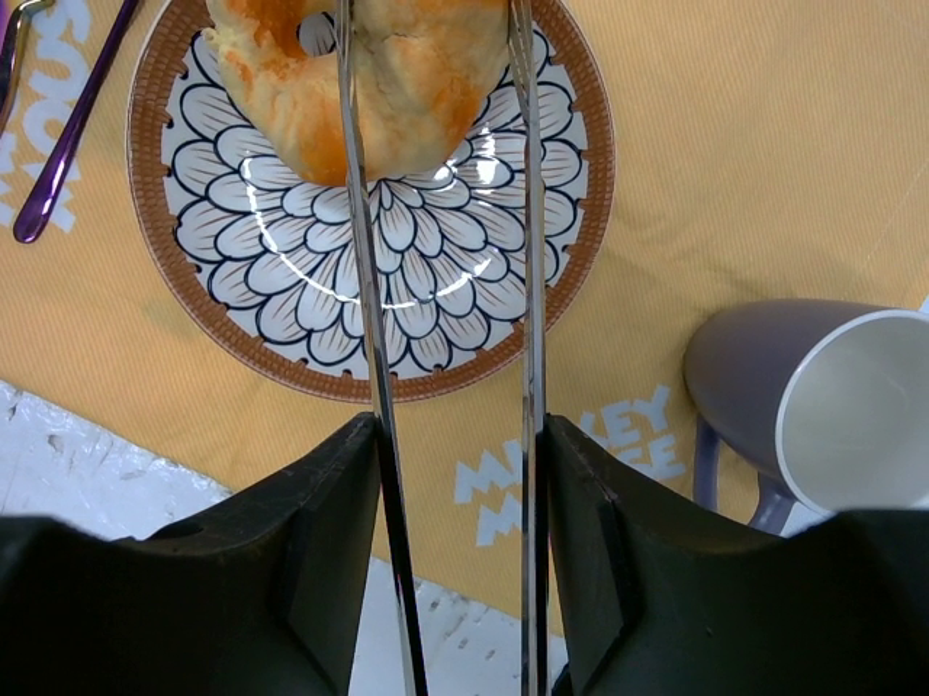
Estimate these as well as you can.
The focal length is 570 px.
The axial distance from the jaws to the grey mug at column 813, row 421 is 7.1 cm.
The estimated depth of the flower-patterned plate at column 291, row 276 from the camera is 27.0 cm.
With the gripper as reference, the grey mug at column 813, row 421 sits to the right.
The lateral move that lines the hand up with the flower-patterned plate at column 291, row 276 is 8.0 cm left.
